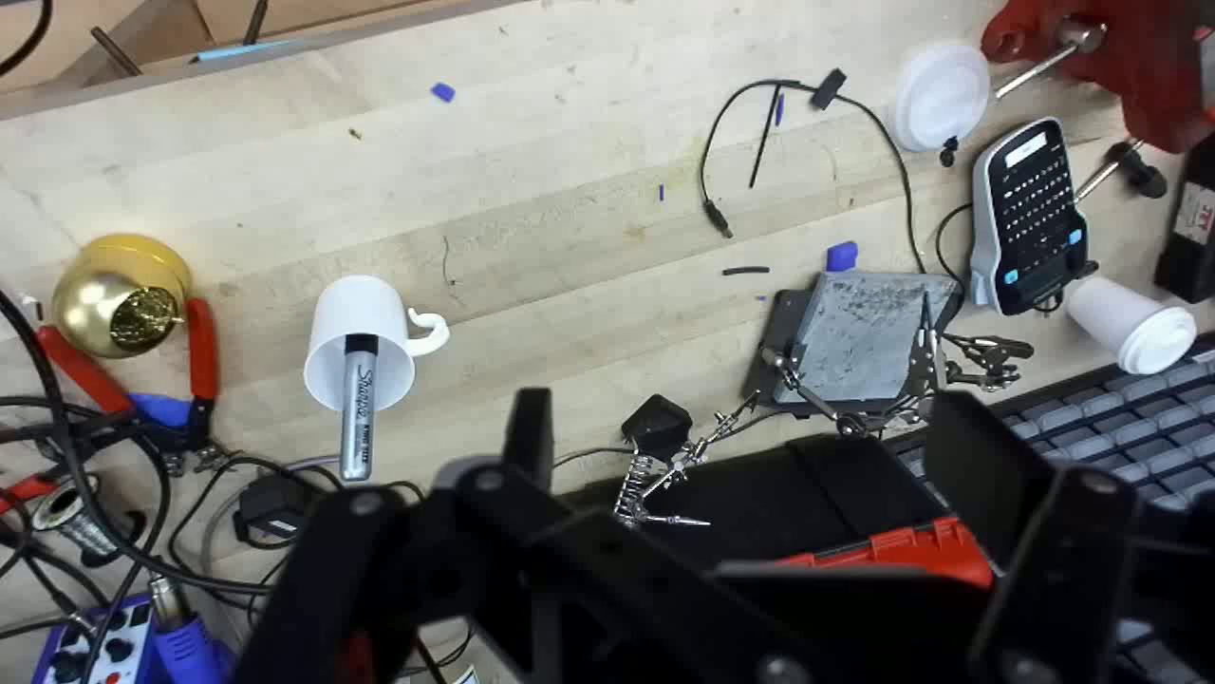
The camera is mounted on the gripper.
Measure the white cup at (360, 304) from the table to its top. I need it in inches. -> I'd say 3.3 inches.
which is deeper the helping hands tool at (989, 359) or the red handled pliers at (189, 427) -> I'd go with the helping hands tool.
